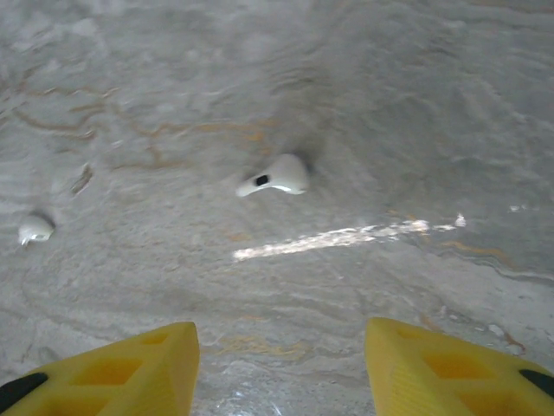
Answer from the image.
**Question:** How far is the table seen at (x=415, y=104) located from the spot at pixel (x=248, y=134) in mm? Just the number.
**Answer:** 63

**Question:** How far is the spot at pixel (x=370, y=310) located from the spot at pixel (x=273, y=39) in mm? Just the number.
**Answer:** 117

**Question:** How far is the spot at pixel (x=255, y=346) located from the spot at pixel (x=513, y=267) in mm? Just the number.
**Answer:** 127

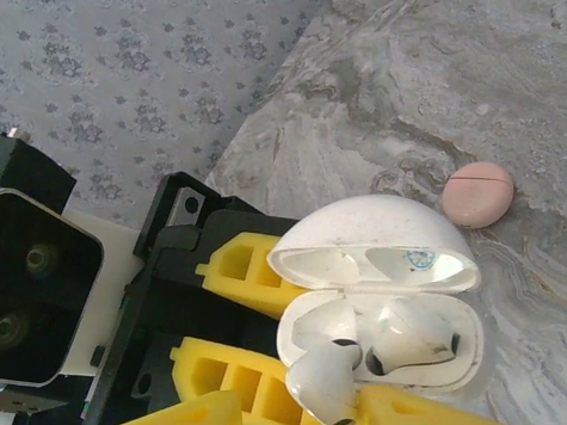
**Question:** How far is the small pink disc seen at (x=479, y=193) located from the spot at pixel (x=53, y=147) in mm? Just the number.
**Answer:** 539

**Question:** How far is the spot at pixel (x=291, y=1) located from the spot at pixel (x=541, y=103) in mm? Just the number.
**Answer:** 464

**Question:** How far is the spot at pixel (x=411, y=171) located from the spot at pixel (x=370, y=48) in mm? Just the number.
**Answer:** 199

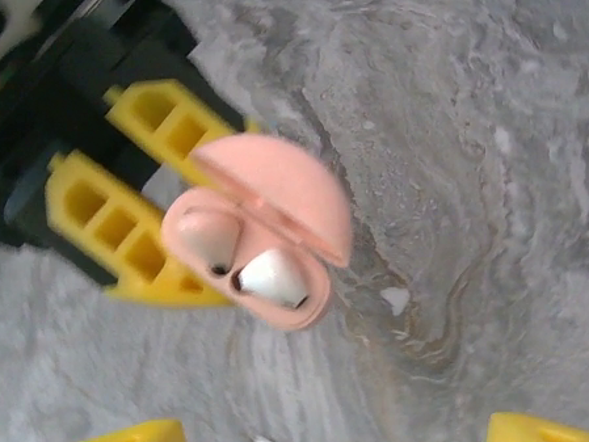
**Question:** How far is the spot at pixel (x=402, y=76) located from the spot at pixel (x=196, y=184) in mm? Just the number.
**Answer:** 390

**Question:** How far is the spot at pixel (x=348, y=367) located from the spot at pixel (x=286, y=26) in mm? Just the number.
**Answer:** 412

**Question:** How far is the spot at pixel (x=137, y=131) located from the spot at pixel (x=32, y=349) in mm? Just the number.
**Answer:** 267

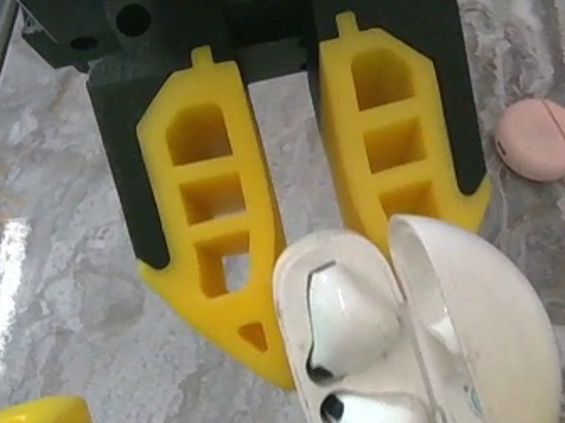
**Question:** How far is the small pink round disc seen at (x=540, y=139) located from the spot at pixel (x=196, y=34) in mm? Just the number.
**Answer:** 279

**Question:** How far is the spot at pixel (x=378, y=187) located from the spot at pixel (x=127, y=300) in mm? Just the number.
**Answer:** 217

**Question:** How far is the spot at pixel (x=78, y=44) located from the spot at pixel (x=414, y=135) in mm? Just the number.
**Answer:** 76

